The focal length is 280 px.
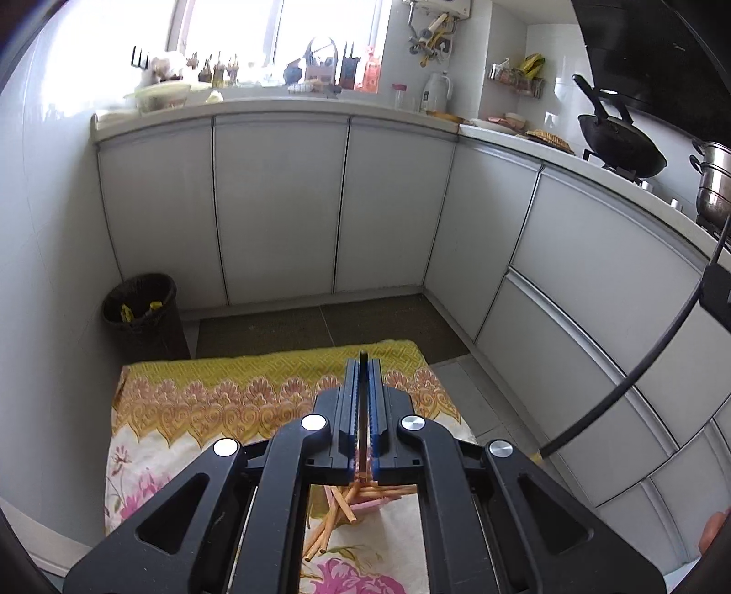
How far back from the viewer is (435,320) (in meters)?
1.180

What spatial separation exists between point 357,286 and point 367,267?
9.4 centimetres

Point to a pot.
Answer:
[712,192]

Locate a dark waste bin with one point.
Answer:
(141, 311)

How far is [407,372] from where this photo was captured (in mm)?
524

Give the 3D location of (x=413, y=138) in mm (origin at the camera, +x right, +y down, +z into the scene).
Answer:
(160, -536, 822)

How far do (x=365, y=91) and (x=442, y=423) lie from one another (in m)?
1.429

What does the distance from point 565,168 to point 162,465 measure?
3.317 feet

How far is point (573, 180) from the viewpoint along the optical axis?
1.657 ft

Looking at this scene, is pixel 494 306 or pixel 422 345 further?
pixel 422 345

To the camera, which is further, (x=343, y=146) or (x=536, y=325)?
(x=343, y=146)

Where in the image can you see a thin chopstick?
(364, 413)

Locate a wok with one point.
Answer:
(616, 146)

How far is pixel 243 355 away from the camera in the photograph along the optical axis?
2.933 feet

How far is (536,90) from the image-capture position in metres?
0.888

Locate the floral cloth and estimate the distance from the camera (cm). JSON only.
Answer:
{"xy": [219, 397], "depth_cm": 40.3}

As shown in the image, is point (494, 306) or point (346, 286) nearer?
point (494, 306)

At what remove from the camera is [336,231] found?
943 mm

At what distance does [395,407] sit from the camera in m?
0.089

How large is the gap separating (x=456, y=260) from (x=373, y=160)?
1.538 feet

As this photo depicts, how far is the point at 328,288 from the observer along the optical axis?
3.538 feet

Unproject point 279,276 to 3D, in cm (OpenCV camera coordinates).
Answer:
(-30.5, -8.1, 96.8)
